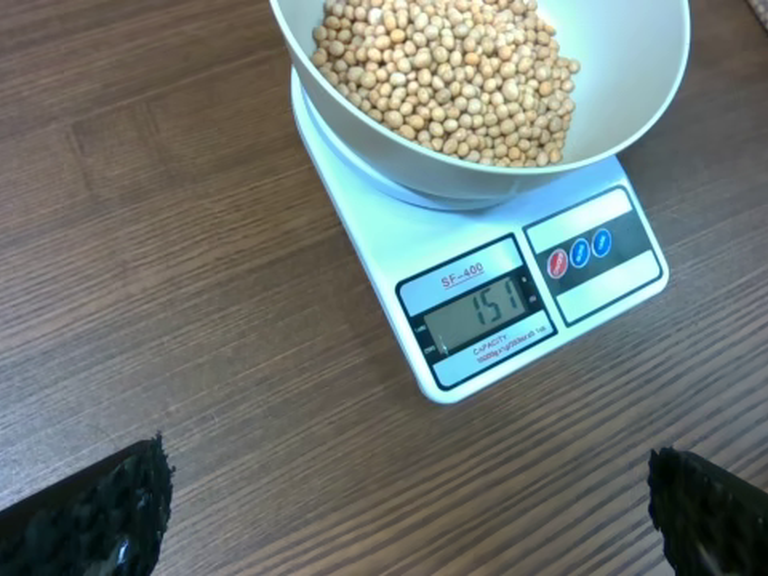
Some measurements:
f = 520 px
**Question:** Along the gripper's pointing direction, would the display at column 488, row 306 lie beyond a 9 centimetres advance? (yes/no)
**Answer:** Yes

**Question:** how much sideways and how much vertical for the gripper to target the bowl at column 623, row 37
**Answer:** 9.2 centimetres to the right, 7.2 centimetres up

**Question:** how far till the fingertips are even with the scale at column 503, row 277
**Answer:** Approx. 16.1 centimetres

**Question:** Which way to the display at column 488, row 306 from the tool tip, left or right?
**Answer:** Right

**Question:** The scale at column 503, row 277 sideways from the fingers: how far?
**Answer:** 4.0 centimetres to the right

